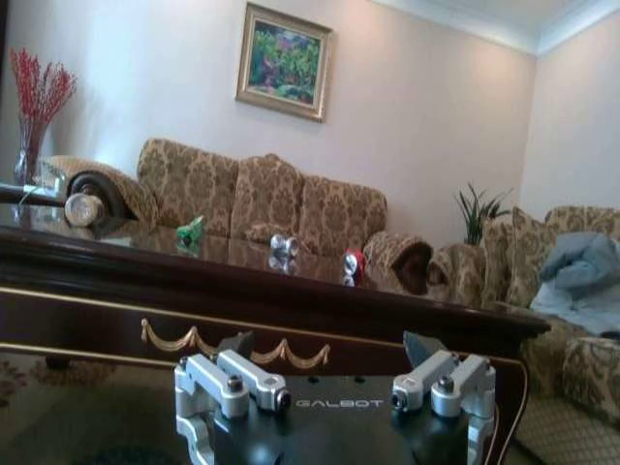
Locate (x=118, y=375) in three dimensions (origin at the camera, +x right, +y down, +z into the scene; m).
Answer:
(-0.827, 0.444, 1.312)

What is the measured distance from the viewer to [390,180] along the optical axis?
313.3 centimetres

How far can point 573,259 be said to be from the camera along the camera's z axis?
149.6 cm

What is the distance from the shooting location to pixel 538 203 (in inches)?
123.44

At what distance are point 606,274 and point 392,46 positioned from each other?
2.359 metres

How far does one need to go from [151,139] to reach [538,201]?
361.2 centimetres

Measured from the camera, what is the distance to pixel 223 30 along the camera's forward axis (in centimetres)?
281.7

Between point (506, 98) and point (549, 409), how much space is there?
2813mm

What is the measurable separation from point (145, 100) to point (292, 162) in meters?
1.336

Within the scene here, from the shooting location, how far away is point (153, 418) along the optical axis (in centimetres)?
115.7

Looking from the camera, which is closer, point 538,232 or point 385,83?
point 538,232

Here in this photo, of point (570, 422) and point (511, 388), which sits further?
point (570, 422)

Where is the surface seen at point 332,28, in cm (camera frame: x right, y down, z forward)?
(17.4, -147.8, 298.7)

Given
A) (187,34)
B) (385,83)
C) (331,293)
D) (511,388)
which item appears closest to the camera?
(331,293)

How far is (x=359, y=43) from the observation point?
3.039 m

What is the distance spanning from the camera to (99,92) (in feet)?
8.716

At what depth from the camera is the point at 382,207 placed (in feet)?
9.134
